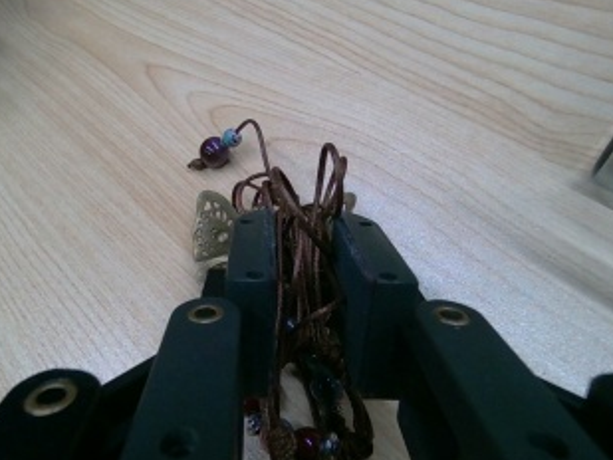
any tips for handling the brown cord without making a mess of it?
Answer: hold the bundle gently and lift it slowly so the loops don't snag or knot up more.
Which is more close to camera, the dark red bead at (213, 149) or pixel (582, 326)? Answer in JSON.
Answer: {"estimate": "pixel (582, 326)"}
between pixel (264, 64) and pixel (270, 161) which is further from camera
Answer in JSON.
Answer: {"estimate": "pixel (264, 64)"}
Does pixel (296, 417) or pixel (143, 143) sit farther from the camera? Answer in JSON.
Answer: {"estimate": "pixel (143, 143)"}
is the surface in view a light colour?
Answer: yes, it's pale
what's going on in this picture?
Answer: a dark two-fingered gripper is holding a bundle of brown cord with beads and a metal filigree charm over a light wood-grain surface.
For this image, is pixel (373, 272) less than 4cm away from the camera? Answer in JSON.
Answer: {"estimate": false}
